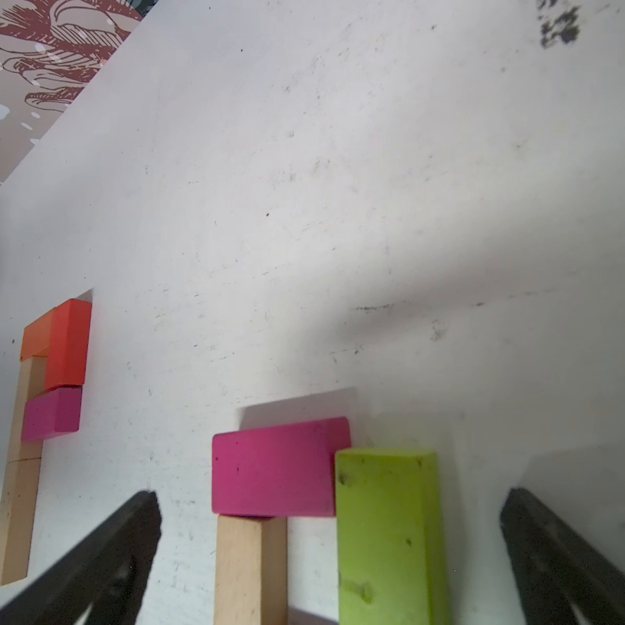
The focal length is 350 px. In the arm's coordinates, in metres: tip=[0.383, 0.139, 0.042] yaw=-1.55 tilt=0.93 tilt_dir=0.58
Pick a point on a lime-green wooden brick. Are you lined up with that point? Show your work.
Lime-green wooden brick: at (386, 536)
Spot straight below the gripper: (363, 499)
Error right in the picture ≈ 0.007 m
Error up in the picture ≈ -0.009 m
Picture right, in the arm's axes = (cos(yaw), sin(yaw)) = (cos(-1.55), sin(-1.55)) = (0.021, -1.000)
Picture up, in the arm's axes = (-sin(yaw), cos(yaw)) = (1.000, 0.021)
Move = error right × picture right + error up × picture up = 0.007 × (0.021, -1.000) + (-0.009) × (1.000, 0.021) = (-0.009, -0.007) m
Goal = tip + move = (0.383, 0.139) + (-0.009, -0.007) = (0.374, 0.132) m
Distance to move = √((-0.009)² + (-0.007)²) = 0.011 m
Lined up (within 0.02 m)? 0.011 < 0.02, so yes
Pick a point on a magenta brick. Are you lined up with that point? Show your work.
Magenta brick: at (278, 467)
Spot straight below the gripper: (363, 499)
Error right in the picture ≈ -0.036 m
Error up in the picture ≈ 0.006 m
Picture right, in the arm's axes = (cos(yaw), sin(yaw)) = (cos(-1.55), sin(-1.55)) = (0.021, -1.000)
Picture up, in the arm's axes = (-sin(yaw), cos(yaw)) = (1.000, 0.021)
Move = error right × picture right + error up × picture up = -0.036 × (0.021, -1.000) + 0.006 × (1.000, 0.021) = (0.005, 0.036) m
Goal = tip + move = (0.383, 0.139) + (0.005, 0.036) = (0.388, 0.175) m
Distance to move = √(0.005² + 0.036²) = 0.036 m
Lined up (within 0.02 m)? 0.036 ≥ 0.02, so no
